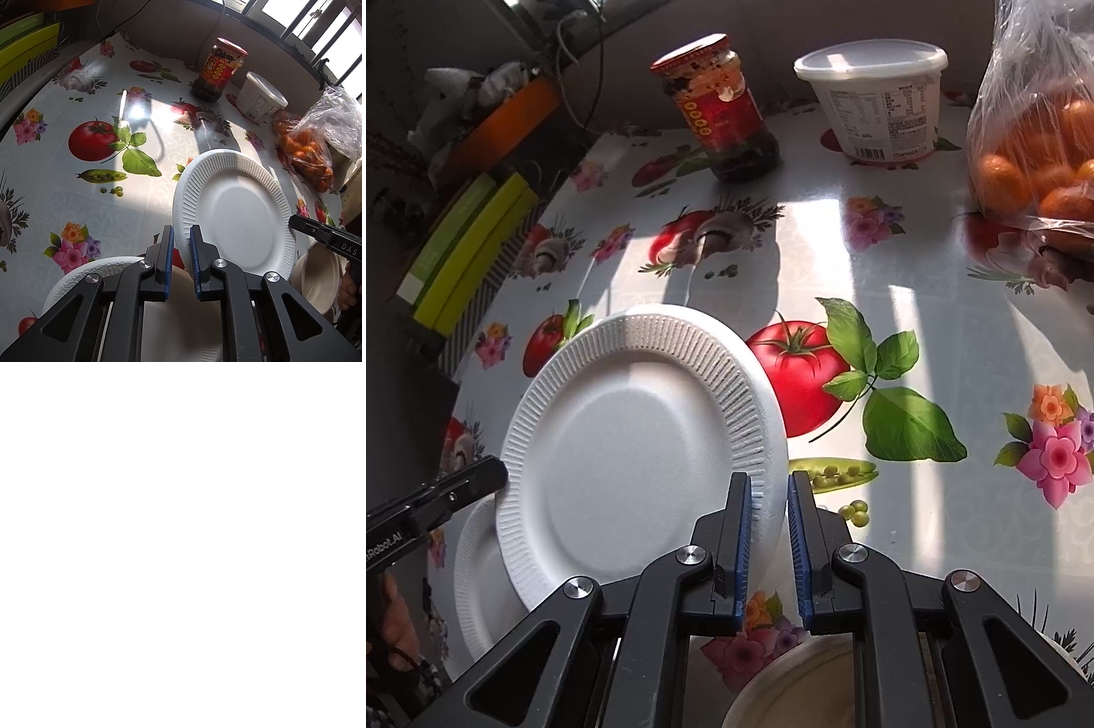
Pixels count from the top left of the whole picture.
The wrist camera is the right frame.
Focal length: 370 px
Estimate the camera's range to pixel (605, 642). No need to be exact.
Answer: 6 centimetres
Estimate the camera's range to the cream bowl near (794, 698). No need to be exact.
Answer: 9 centimetres
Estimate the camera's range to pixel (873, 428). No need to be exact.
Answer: 16 centimetres
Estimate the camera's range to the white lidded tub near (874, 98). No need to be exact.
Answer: 18 centimetres
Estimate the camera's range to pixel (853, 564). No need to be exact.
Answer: 7 centimetres
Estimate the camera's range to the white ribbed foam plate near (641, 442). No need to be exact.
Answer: 17 centimetres
